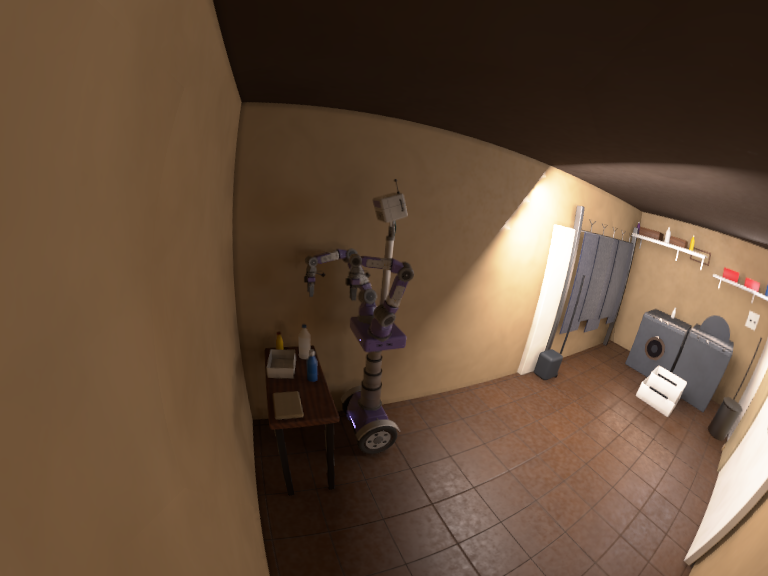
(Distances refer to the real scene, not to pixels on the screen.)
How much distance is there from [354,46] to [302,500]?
259.8 cm

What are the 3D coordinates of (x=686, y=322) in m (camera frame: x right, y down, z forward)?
(5.154, 0.588, 3.112)

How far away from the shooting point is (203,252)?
99.4 cm

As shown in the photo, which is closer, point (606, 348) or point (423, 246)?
point (423, 246)

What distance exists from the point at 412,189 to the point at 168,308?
1962 millimetres

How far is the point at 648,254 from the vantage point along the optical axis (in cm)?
384.2

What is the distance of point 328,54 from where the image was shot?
37.61 inches

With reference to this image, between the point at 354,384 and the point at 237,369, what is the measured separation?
3.713 ft

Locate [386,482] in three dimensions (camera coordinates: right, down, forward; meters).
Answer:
(0.019, 1.473, 1.905)

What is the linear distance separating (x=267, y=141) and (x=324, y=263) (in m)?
0.978

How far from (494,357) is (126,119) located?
3574 millimetres

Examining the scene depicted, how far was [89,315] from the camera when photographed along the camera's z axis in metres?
0.255

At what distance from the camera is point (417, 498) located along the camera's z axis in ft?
5.813

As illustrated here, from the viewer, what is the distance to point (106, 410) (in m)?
0.262

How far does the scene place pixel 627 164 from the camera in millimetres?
1636

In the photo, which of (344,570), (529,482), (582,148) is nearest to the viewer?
(344,570)

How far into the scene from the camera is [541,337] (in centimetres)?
337.3

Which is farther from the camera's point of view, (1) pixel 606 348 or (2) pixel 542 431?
(1) pixel 606 348

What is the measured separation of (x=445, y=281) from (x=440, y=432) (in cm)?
140.2

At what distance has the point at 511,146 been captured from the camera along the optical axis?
7.420ft

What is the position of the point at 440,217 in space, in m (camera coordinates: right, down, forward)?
(0.470, -0.586, 2.380)

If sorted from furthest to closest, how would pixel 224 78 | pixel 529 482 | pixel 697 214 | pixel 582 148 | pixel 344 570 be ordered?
pixel 697 214 > pixel 529 482 > pixel 582 148 > pixel 344 570 > pixel 224 78

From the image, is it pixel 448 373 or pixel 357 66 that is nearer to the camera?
pixel 357 66
